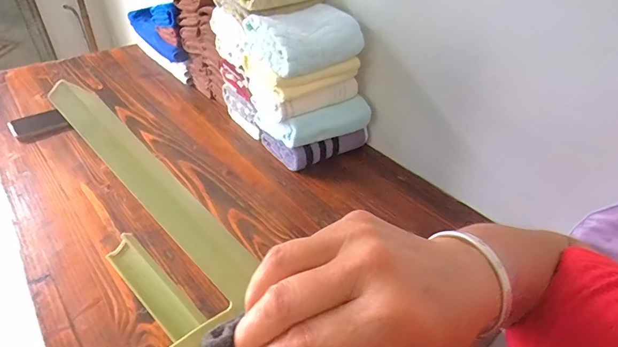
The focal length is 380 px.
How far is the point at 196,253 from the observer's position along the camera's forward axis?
22.9cm

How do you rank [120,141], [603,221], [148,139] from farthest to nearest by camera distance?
[148,139] > [603,221] > [120,141]

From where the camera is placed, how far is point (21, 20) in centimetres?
189.8

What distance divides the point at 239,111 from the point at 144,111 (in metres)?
0.249

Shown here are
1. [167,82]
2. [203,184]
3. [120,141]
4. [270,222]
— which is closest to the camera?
[120,141]

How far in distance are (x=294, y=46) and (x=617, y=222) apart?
0.467 m

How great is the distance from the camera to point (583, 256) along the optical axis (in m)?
0.295

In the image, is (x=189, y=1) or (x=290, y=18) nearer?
(x=290, y=18)

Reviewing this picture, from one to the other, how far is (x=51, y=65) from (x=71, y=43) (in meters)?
1.191

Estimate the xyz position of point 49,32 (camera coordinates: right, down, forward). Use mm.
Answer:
(-1357, -741, 1976)

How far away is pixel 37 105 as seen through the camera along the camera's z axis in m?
0.860

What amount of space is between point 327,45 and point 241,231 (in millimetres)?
340

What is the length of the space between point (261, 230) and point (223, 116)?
362 mm

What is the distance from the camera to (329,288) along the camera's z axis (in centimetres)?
16.4

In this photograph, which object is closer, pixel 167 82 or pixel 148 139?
pixel 148 139

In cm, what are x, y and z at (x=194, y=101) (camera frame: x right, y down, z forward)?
(-27.6, -17.4, 91.1)

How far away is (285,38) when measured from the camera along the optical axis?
0.578 metres

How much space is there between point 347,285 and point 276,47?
0.492 meters

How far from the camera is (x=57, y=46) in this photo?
2.009m

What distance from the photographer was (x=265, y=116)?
0.692 metres

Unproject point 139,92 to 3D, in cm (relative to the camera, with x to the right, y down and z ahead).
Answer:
(-42.2, -20.2, 94.0)

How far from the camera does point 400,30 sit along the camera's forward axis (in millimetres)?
669
